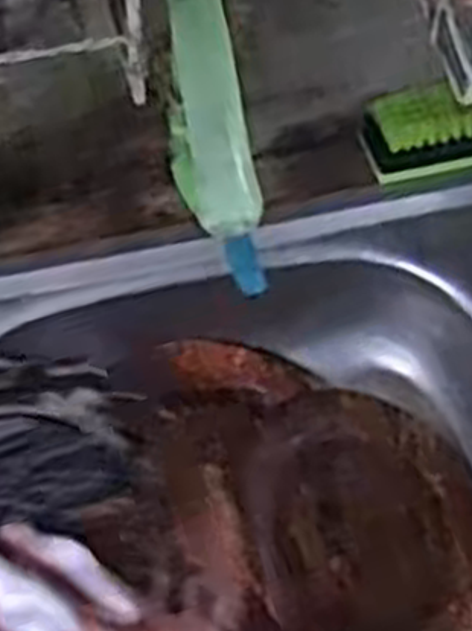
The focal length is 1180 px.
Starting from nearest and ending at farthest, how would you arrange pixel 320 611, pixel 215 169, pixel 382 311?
pixel 215 169, pixel 320 611, pixel 382 311

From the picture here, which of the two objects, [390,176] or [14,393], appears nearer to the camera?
[14,393]

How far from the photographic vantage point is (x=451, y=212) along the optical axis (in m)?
0.82

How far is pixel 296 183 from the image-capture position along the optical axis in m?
0.82

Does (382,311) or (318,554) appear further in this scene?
(382,311)

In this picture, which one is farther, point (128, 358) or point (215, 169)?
point (128, 358)

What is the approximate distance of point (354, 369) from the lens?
34.77 inches

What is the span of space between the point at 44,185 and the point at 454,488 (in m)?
0.35

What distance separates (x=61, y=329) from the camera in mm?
896

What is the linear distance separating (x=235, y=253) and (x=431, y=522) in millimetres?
354

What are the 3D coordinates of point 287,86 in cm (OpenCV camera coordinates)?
(3.5, -15.8, 80.1)

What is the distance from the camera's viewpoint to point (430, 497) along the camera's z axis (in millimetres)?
817

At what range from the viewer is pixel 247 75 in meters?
0.80

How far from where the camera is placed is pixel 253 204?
0.49m

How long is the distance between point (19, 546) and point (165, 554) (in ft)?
0.20

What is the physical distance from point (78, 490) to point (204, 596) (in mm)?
67

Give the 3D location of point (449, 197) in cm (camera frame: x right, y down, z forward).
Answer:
(14.9, -8.2, 81.8)

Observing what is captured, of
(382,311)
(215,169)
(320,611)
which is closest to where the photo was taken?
(215,169)

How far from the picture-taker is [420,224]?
819 millimetres

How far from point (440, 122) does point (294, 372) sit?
8.44 inches

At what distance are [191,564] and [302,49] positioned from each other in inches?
16.26

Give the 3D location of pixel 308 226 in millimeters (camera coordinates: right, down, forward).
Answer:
(51, -63, 822)

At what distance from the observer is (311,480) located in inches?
31.15
